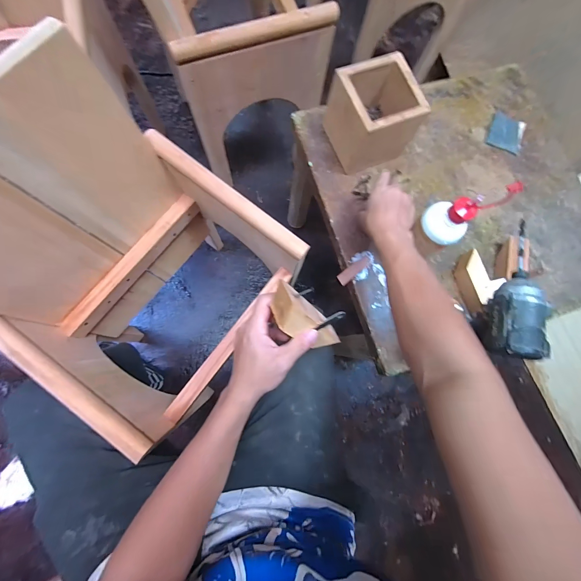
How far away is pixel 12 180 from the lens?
40.7 cm

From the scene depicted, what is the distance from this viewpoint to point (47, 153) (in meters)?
0.403

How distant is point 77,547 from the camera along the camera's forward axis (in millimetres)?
403

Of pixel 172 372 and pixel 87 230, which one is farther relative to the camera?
pixel 172 372

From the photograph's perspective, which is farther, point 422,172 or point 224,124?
point 224,124

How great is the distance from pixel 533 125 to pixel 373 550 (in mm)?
1377

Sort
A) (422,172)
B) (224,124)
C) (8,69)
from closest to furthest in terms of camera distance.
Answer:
(8,69) → (422,172) → (224,124)

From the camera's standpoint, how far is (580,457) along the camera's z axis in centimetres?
107.5

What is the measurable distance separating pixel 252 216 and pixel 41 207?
339 mm

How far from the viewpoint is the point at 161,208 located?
655 millimetres

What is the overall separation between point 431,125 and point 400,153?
152 mm

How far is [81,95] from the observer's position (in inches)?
15.96

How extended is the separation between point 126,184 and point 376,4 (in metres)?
0.949

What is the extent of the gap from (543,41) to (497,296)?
1306 mm

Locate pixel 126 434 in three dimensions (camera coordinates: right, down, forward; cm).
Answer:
(-26.3, 22.9, 45.8)

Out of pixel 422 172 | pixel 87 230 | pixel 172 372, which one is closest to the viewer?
pixel 87 230

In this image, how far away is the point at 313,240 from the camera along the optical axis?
45.69 inches

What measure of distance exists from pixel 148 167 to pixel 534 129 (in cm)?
88.9

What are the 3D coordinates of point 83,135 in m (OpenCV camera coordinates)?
(-0.310, -0.231, 0.427)

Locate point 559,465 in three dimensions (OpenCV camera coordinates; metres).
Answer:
(1.030, 0.671, 1.096)

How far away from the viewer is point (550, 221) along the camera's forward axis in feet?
2.106

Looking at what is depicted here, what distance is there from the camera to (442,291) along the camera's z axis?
14.32 inches

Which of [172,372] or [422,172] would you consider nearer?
[422,172]
